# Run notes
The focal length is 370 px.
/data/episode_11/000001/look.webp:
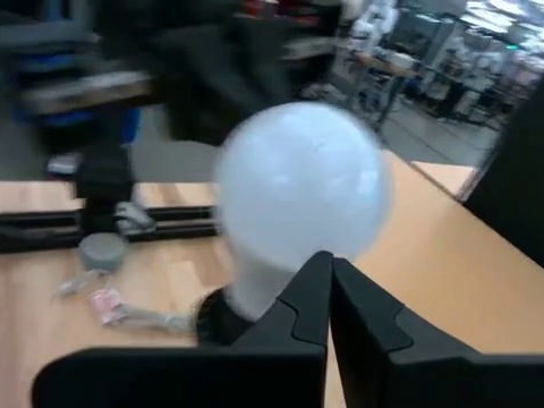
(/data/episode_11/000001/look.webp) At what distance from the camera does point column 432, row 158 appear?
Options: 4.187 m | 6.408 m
4.187 m
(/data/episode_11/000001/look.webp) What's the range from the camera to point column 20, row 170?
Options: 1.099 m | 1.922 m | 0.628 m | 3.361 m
1.922 m
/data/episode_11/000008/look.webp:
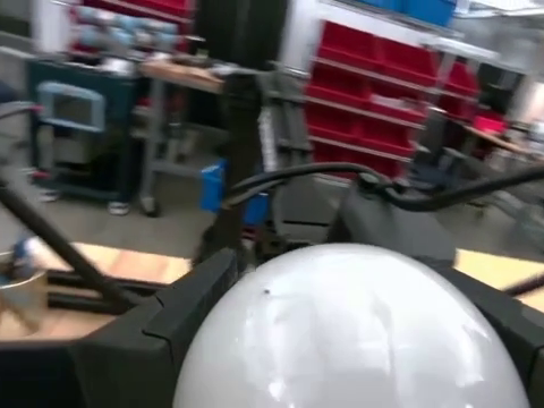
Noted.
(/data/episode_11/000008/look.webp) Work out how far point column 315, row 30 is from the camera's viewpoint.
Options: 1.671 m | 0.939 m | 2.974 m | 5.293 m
2.974 m
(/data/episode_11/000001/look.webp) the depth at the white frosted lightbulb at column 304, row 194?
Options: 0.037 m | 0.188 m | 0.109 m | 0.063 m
0.109 m
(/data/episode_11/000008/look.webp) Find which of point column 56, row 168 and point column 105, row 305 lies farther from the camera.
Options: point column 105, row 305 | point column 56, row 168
point column 56, row 168
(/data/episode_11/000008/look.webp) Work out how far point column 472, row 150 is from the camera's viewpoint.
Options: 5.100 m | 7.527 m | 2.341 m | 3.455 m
3.455 m
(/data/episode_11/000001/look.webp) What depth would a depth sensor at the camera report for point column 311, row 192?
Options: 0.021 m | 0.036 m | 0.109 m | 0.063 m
0.109 m
